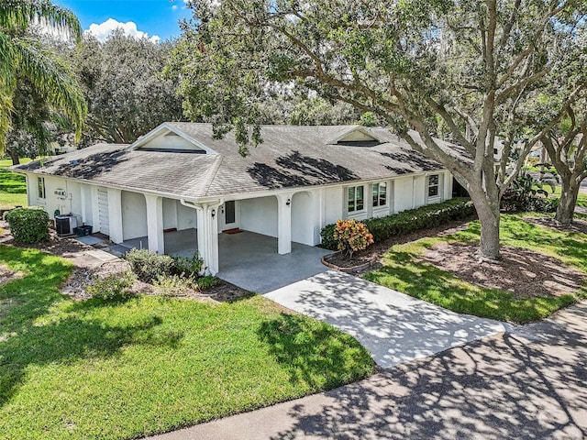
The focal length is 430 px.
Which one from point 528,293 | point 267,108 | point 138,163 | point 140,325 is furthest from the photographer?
point 267,108

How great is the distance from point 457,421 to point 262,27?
11.4 meters

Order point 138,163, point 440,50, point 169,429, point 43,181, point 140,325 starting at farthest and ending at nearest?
point 43,181
point 138,163
point 440,50
point 140,325
point 169,429

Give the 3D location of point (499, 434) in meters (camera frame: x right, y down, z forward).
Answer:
(2.99, 3.13, 6.21)

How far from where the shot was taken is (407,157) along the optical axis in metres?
23.0

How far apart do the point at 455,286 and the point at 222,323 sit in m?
6.95

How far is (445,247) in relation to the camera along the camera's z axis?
1686 cm

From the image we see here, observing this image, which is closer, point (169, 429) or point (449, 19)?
point (169, 429)

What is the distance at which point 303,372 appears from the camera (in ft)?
25.2

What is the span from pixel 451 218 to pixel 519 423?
16383mm

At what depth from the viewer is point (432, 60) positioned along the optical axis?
13164 mm

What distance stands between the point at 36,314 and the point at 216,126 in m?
8.48

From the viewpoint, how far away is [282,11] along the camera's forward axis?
1254cm

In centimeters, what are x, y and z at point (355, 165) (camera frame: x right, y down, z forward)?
(275, -242, 1895)

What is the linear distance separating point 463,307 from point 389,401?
4.89 metres

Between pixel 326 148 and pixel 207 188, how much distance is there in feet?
31.3

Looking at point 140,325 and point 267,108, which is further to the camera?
point 267,108

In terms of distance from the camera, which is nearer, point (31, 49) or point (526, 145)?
point (31, 49)

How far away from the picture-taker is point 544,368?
316 inches

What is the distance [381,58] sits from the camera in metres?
10.9

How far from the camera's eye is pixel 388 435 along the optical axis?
619 cm

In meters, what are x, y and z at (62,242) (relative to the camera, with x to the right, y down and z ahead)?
(-9.30, 0.91, 17.22)

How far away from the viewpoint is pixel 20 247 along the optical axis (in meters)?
16.4
